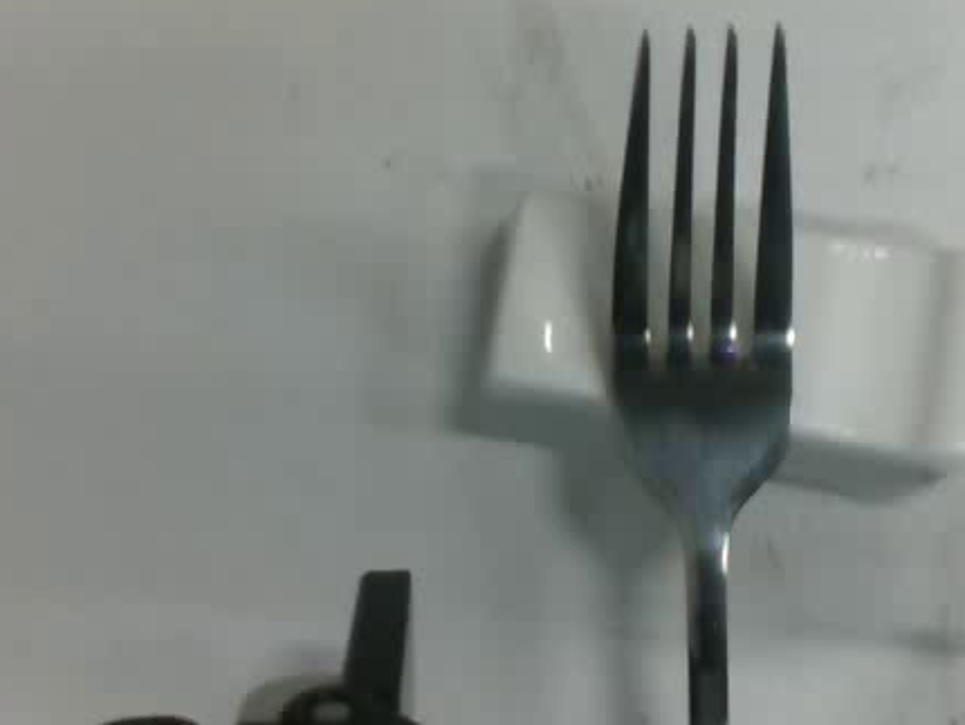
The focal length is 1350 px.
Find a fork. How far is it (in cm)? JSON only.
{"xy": [701, 414], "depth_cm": 21.5}
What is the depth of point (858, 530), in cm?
23.2
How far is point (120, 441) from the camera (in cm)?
24.5
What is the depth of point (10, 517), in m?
0.244
